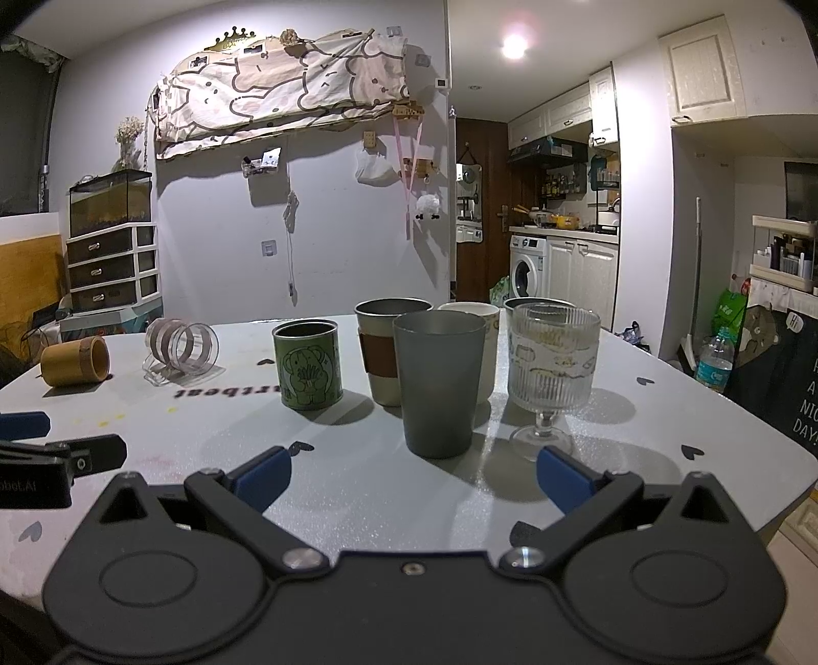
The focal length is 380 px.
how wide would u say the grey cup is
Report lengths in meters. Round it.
0.06 meters, roughly.
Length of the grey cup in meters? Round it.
About 0.13 meters.
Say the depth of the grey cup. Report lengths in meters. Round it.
The camera is 0.28 meters from the grey cup.
